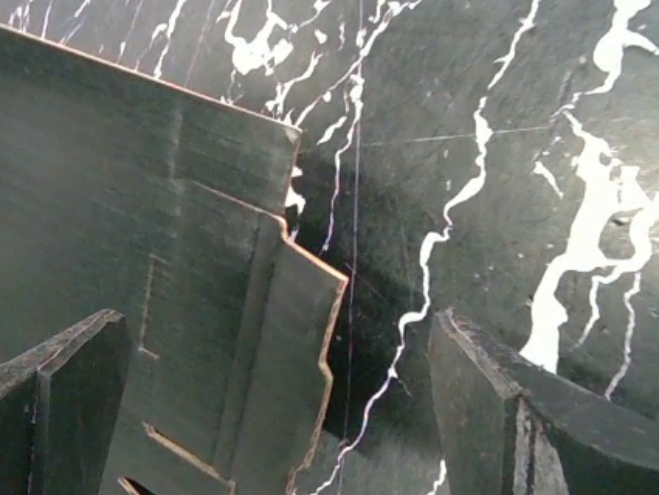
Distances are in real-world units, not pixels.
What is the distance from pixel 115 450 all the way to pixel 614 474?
0.18m

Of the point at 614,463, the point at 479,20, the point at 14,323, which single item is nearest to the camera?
the point at 614,463

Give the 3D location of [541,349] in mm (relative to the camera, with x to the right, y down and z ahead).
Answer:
(56, 27, 180)

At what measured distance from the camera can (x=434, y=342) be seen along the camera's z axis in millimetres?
145

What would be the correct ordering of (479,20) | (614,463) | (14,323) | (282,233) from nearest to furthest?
(614,463) < (282,233) < (479,20) < (14,323)

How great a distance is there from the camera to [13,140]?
0.21 metres

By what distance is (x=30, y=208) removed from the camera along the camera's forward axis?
0.21 meters

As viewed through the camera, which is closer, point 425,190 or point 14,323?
point 425,190

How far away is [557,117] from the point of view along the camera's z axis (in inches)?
7.16

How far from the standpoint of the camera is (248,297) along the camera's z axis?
0.552 feet

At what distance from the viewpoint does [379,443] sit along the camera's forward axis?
0.20 m

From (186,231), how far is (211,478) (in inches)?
2.76

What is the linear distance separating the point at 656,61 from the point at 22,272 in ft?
0.64

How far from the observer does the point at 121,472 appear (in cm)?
21.0

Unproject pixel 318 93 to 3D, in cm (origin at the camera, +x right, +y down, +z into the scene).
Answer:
(-0.4, -5.0, 22.0)

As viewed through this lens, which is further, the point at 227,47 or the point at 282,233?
the point at 227,47

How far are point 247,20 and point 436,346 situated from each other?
0.15 metres

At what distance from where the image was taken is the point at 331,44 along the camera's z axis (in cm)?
21.9

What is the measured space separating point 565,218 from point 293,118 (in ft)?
0.31

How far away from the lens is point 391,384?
0.20 metres

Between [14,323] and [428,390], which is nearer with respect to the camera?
[428,390]

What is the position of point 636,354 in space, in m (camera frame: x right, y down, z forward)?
(0.076, 0.027, 0.168)

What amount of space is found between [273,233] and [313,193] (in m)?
0.06
